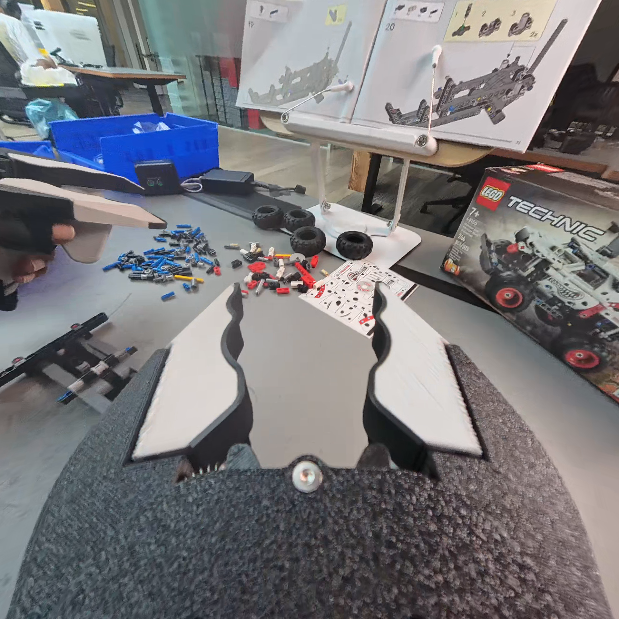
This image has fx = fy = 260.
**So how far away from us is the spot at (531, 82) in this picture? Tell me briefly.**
Relative to the camera, the spot at (531, 82) sits at a depth of 9.8 inches.

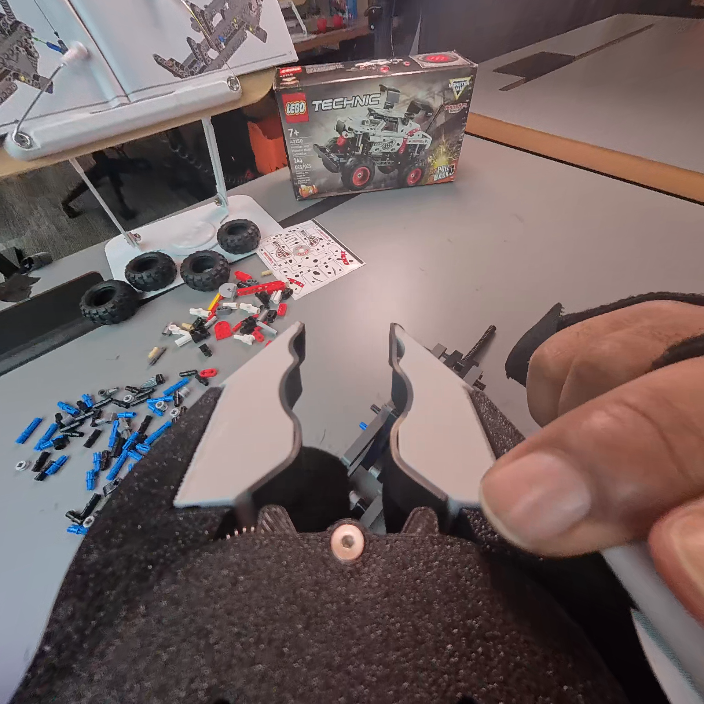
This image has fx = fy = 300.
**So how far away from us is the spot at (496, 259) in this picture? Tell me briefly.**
Relative to the camera, the spot at (496, 259) sits at a depth of 14.8 inches.

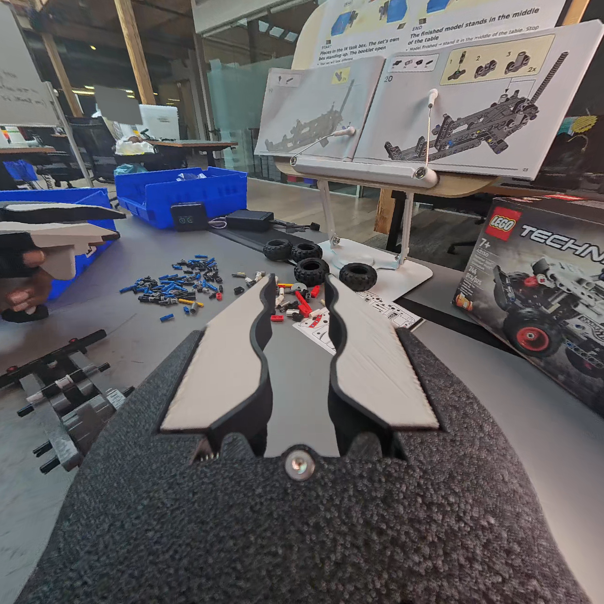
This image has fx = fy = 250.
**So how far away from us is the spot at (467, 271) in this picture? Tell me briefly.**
Relative to the camera, the spot at (467, 271) sits at a depth of 12.5 inches.

